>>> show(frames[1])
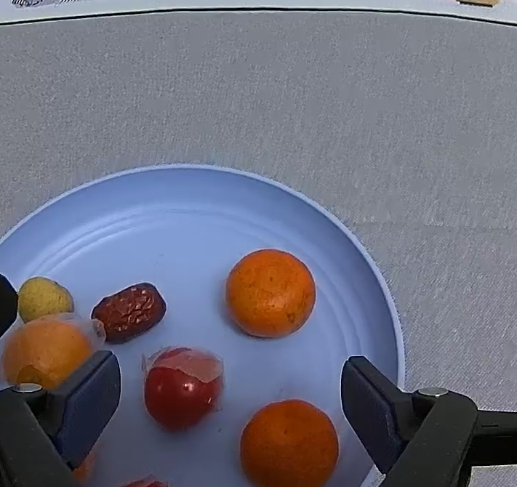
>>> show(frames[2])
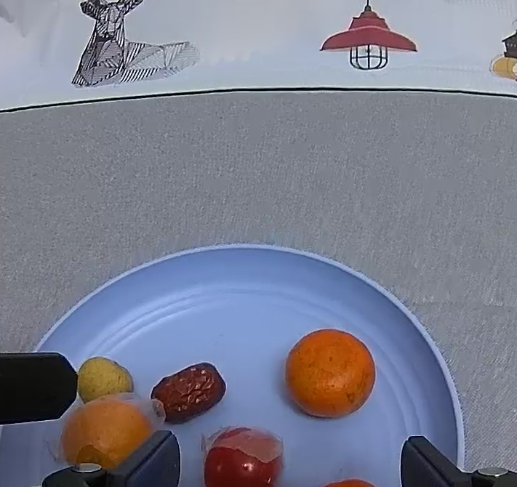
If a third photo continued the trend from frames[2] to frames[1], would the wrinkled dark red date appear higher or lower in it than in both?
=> Higher.
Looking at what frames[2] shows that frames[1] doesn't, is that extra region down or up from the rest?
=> Up.
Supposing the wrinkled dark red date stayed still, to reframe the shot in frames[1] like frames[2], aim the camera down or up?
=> Up.
